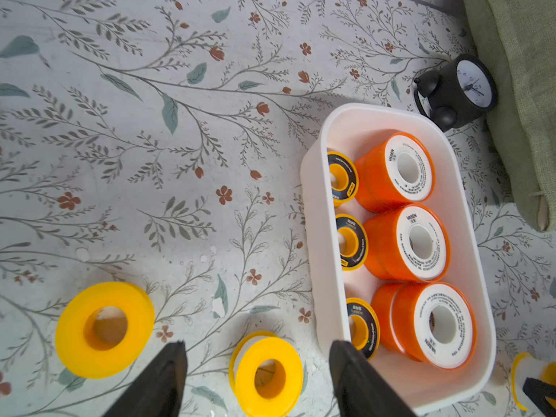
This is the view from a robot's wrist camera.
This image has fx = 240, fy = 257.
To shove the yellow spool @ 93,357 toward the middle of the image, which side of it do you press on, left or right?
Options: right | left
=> left
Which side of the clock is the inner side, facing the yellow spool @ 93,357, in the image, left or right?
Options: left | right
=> left
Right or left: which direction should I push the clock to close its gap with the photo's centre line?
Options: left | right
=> left
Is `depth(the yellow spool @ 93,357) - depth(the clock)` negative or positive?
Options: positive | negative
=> negative
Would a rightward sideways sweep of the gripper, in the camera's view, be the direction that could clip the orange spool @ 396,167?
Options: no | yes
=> yes
